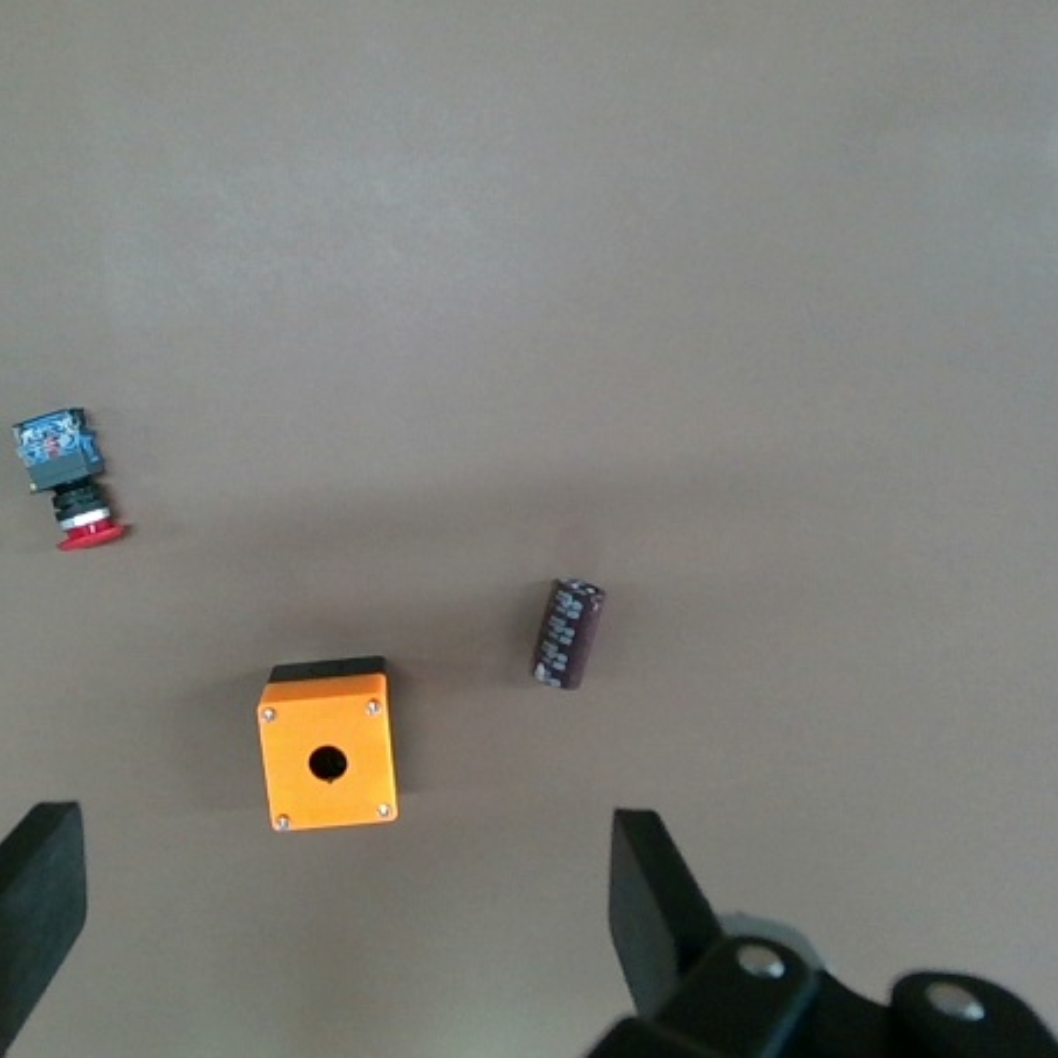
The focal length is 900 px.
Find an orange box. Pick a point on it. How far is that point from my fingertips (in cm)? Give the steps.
Where the fingertips would meet: pixel (355, 831), depth ≈ 16.4 cm
Orange box: pixel (324, 710), depth ≈ 50.2 cm
Ahead = object depth - fingertip depth = 50.2 - 16.4 = 33.8 cm
Right of the fingertips ≈ -4.0 cm
Down from the fingertips ≈ 5.6 cm
Distance = √(ahead² + right² + down²) = √(33.8² + (-4.0)² + 5.6²) = 34.5 cm
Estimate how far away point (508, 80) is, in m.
0.501
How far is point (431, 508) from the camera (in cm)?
54.5
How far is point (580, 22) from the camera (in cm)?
49.6
